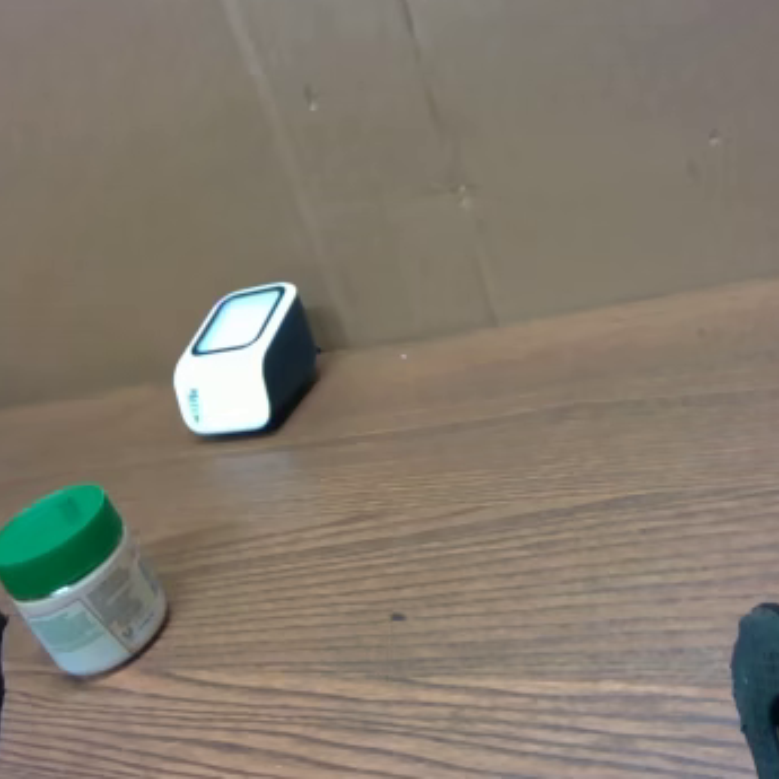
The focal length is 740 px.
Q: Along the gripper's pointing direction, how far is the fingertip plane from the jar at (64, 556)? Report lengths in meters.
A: ~0.221 meters
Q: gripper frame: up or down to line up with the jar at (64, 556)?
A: Down
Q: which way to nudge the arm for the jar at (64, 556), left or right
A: Left
